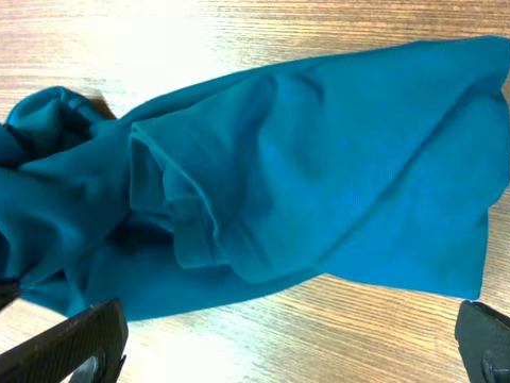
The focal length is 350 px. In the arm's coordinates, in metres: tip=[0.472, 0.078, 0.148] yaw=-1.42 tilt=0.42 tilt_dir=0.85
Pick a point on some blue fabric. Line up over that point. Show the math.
Blue fabric: at (312, 166)
Where the gripper would land: (352, 231)
Gap right in the image ≈ -0.024 m
Gap up in the image ≈ 0.037 m
Image right, in the arm's axes = (cos(yaw), sin(yaw)) = (cos(-1.42), sin(-1.42)) = (0.150, -0.989)
Image up, in the arm's axes = (-sin(yaw), cos(yaw)) = (0.989, 0.150)
Move = gap right × image right + gap up × image up = -0.024 × (0.150, -0.989) + 0.037 × (0.989, 0.150) = (0.033, 0.029) m
New position = tip + move = (0.472, 0.078) + (0.033, 0.029) = (0.505, 0.107) m
Distance to move = √(0.033² + 0.029²) = 0.044 m
Lined up to begin with (within 0.02 m)? 0.044 ≥ 0.02, so no
